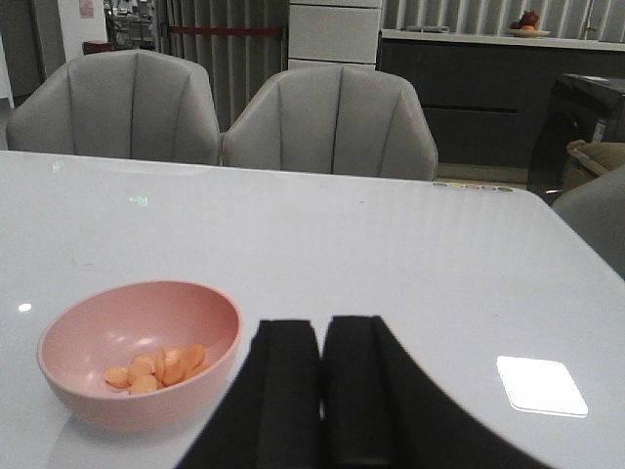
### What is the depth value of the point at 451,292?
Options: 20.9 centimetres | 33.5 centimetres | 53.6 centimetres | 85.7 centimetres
53.6 centimetres

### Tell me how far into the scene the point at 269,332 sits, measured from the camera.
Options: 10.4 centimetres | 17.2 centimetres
10.4 centimetres

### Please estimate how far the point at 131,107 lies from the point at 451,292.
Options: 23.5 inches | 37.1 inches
37.1 inches

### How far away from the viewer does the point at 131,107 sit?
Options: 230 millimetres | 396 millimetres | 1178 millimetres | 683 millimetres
1178 millimetres

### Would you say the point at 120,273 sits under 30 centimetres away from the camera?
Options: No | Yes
No

